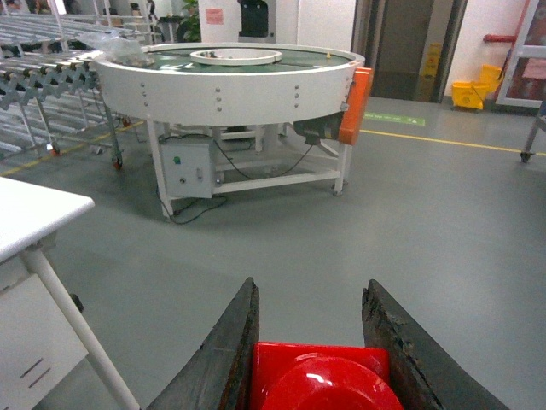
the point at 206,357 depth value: 0.07 m
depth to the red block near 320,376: 0.07 m
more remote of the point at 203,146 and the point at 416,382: The point at 203,146
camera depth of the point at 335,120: 2.00 m
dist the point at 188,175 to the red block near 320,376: 1.90 m
